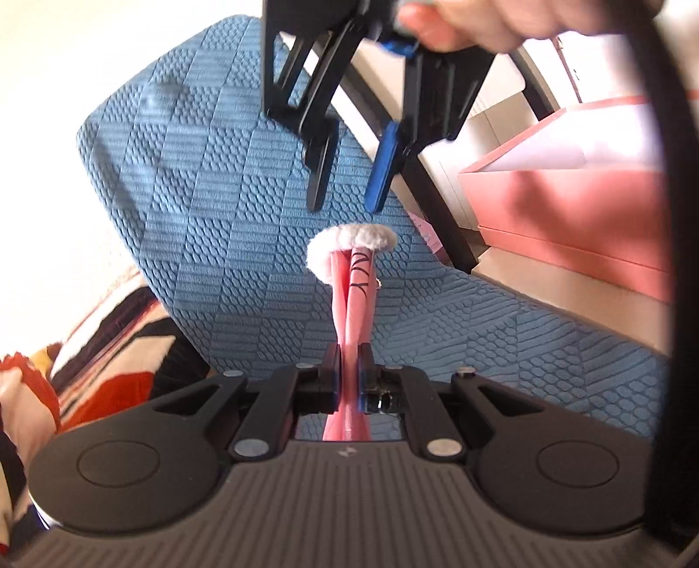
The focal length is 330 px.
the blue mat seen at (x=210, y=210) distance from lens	43.1 cm
